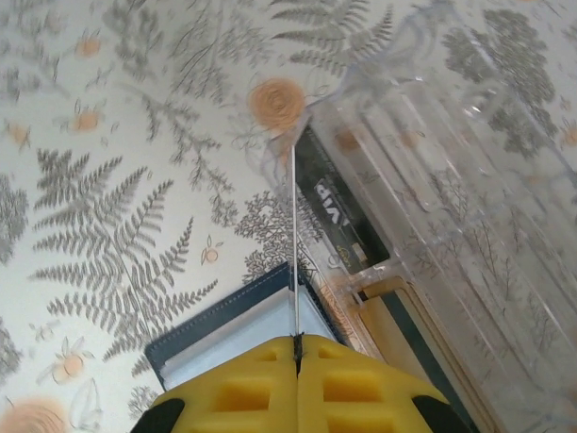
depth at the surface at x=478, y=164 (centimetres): 26.4
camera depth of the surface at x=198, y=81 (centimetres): 26.2
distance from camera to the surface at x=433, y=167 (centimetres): 26.1
